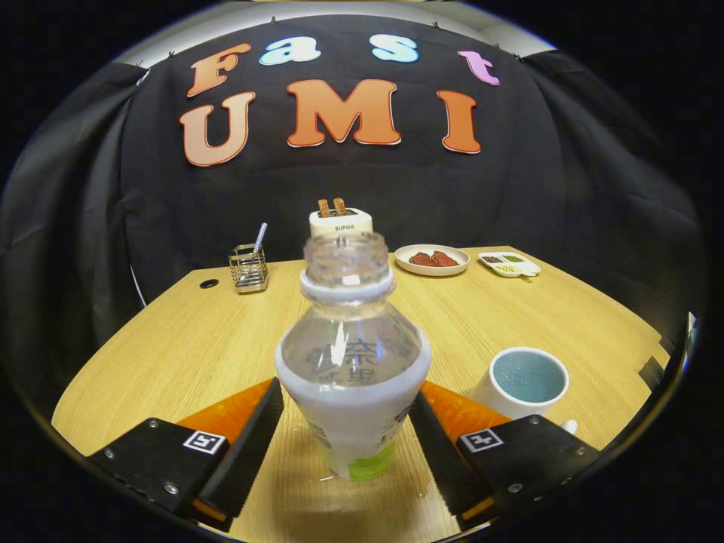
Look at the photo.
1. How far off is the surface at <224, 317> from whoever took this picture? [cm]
40
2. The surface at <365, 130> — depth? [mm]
614
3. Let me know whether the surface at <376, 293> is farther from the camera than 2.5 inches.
Yes
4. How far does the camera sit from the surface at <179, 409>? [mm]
187
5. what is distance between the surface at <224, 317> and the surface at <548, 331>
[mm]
575
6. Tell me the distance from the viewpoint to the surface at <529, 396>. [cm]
15
